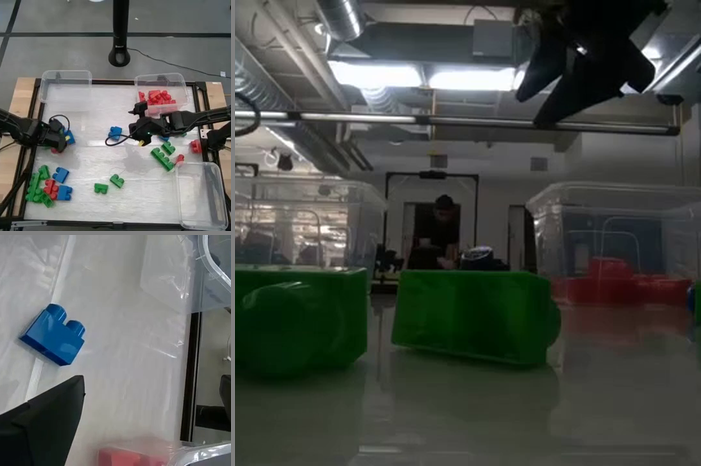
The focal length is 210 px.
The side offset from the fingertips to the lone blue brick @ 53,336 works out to 10.5 centimetres left.
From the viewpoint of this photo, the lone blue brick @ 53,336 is 25.0 centimetres away.
